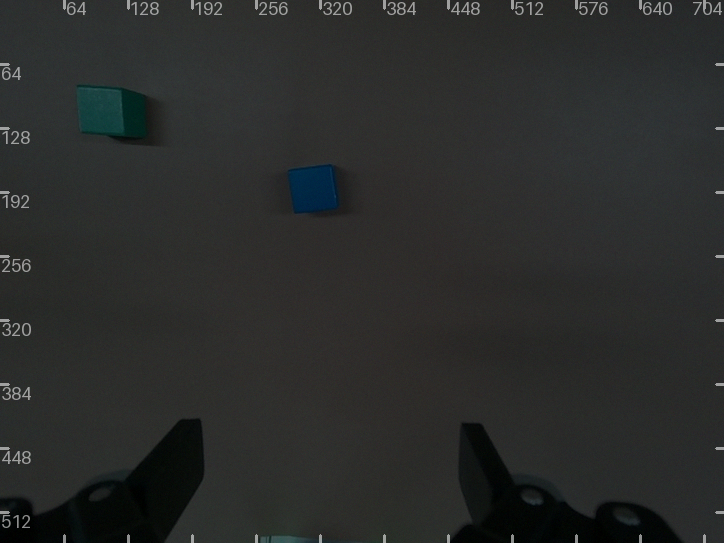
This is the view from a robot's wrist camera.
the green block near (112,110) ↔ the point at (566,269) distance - 562 mm
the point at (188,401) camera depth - 601 mm
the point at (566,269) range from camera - 557 mm
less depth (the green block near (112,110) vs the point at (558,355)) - the green block near (112,110)
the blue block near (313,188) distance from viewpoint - 488 mm
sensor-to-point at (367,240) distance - 548 mm
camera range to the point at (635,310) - 570 mm
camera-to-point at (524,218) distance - 542 mm
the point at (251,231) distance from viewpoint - 545 mm
